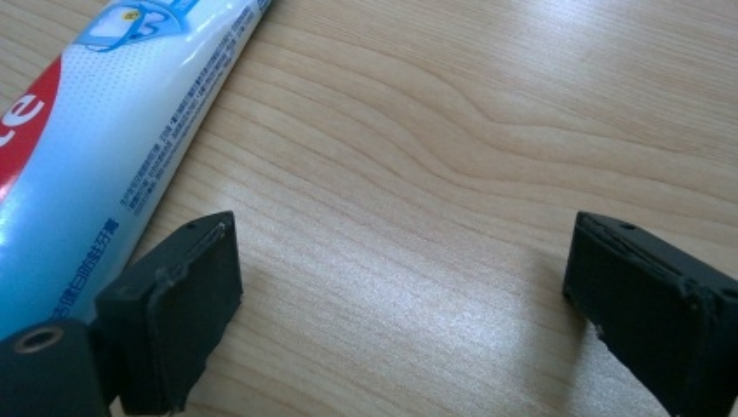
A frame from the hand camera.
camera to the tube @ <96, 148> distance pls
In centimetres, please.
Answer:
about 8.8 centimeters
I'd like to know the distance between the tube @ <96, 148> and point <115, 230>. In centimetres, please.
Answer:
about 2.0 centimeters
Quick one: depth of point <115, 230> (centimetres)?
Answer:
about 8.9 centimeters
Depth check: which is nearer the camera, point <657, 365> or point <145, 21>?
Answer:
point <657, 365>
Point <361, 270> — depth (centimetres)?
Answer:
about 10.3 centimeters
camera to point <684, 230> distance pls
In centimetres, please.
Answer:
about 10.8 centimeters
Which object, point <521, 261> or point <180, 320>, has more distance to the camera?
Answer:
point <521, 261>
